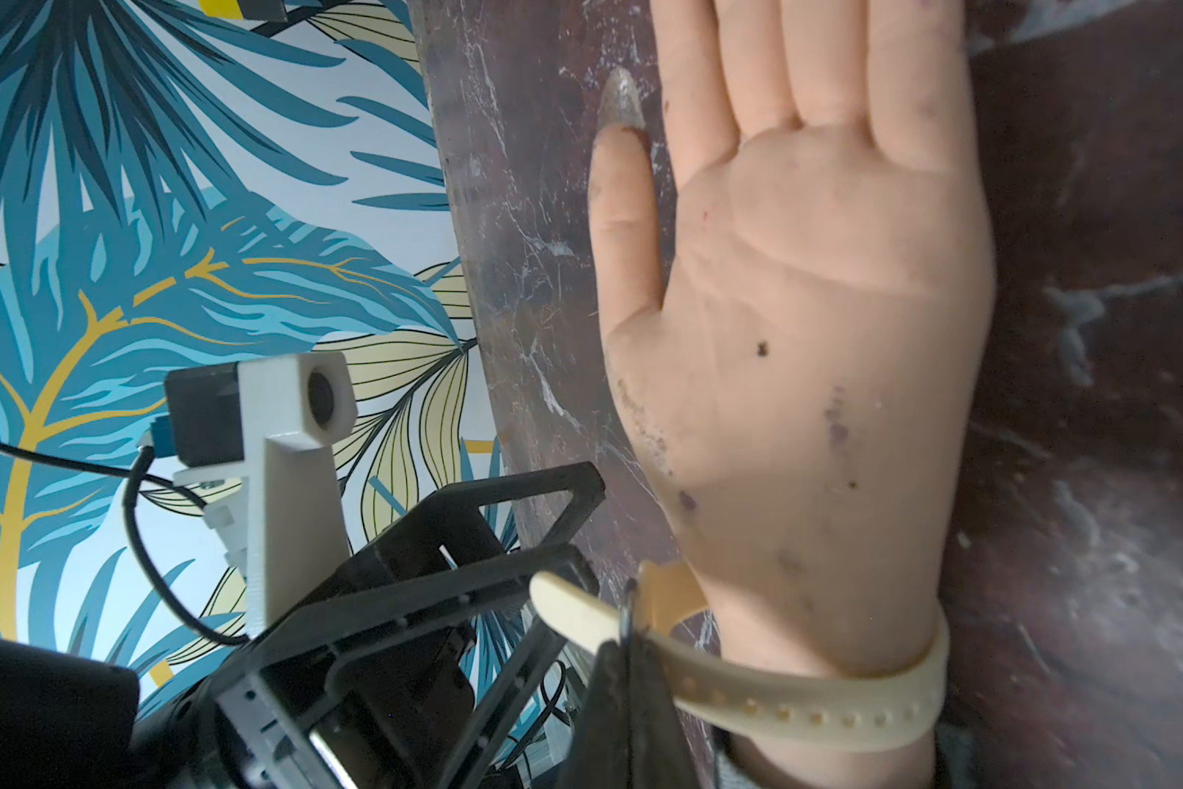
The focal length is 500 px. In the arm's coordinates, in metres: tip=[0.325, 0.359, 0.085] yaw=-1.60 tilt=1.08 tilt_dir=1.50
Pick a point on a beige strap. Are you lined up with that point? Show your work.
Beige strap: pixel (837, 713)
Spot straight below the gripper: (732, 612)
Offset right in the image: about 0.024 m
Offset up in the image: about -0.001 m
Image right, in the arm's axes = (cos(yaw), sin(yaw)) = (cos(-1.60), sin(-1.60)) = (-0.029, -1.000)
Image up, in the arm's axes = (-sin(yaw), cos(yaw)) = (1.000, -0.029)
Move = offset right * image right + offset up * image up = 0.024 * (-0.029, -1.000) + (-0.001) * (1.000, -0.029) = (-0.002, -0.024) m
New position = tip + move = (0.325, 0.359) + (-0.002, -0.024) = (0.323, 0.335) m
Length of the move = sqrt((-0.002)^2 + (-0.024)^2) = 0.024 m
Lined up (within 0.02 m)? 0.024 >= 0.02, so no
